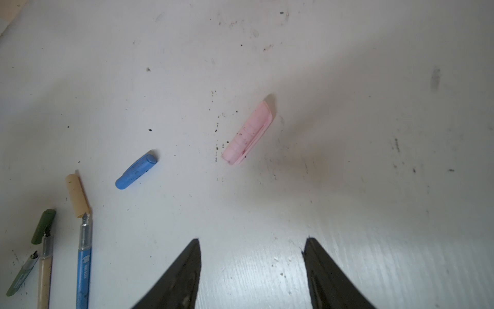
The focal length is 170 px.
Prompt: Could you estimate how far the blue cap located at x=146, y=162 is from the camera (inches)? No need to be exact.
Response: 7 in.

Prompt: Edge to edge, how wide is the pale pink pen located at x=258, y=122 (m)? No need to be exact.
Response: 0.02 m.

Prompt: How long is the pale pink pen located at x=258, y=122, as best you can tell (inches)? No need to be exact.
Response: 2 in.

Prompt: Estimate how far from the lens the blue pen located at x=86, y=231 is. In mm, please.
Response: 224 mm.

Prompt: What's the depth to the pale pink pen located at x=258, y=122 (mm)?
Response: 151 mm.

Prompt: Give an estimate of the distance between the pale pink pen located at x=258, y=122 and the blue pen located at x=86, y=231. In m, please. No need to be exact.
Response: 0.26 m.

